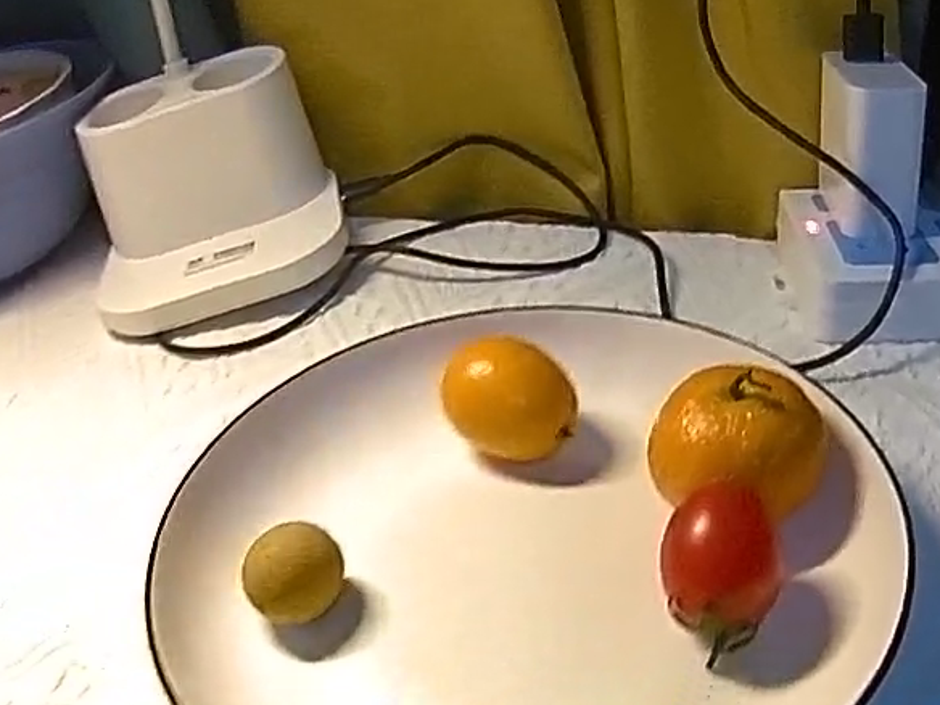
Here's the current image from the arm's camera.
**Question:** With y measured upward from the image's bottom edge, is the y of the large orange at (747, 425) less than the y of the red tomato at (720, 541)?
**Answer:** no

**Question:** Facing the same way as the lens, would the red tomato at (720, 541) be off to your right or left?
**Answer:** right

**Question:** With sorted(objs, key=lambda o: -o.x), would the red tomato at (720, 541) appear after or before a detection at the image's centre column?
**Answer:** before

